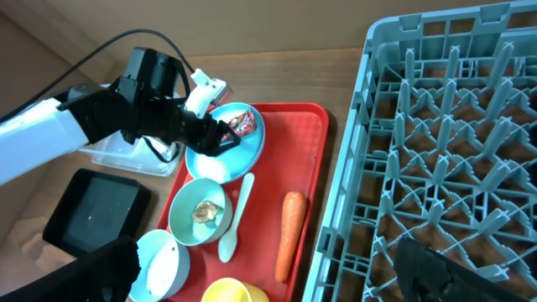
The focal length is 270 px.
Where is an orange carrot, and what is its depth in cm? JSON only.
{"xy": [295, 204], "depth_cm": 40.9}
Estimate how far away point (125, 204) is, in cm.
61.4
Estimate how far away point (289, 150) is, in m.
0.49
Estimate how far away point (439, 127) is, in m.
0.39
